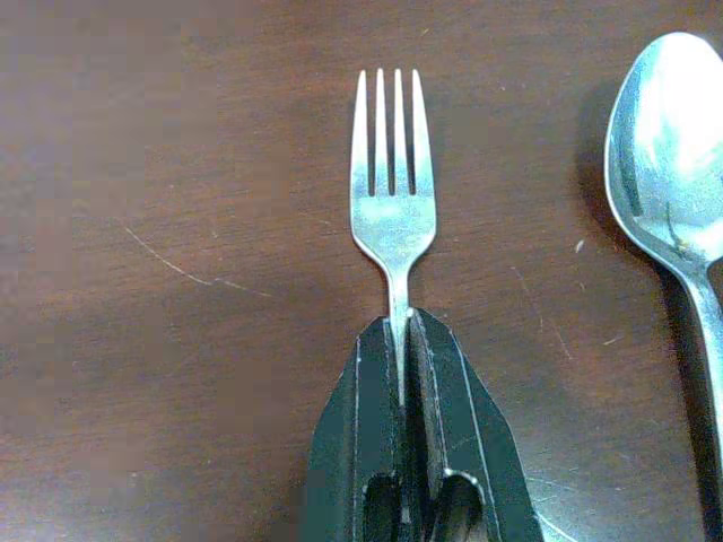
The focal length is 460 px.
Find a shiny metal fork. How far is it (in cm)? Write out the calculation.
Pixel: (392, 225)
Endpoints: (354, 237), (433, 237)
Size in the image = 433 − 354 = 79 px
Actual size ≈ 2.0 cm
Depth = focal length × actual size / size in the image = 460 × 2.0 / 79 = 11.6 cm
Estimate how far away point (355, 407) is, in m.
0.075
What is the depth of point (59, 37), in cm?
16.3
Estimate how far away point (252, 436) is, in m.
0.106
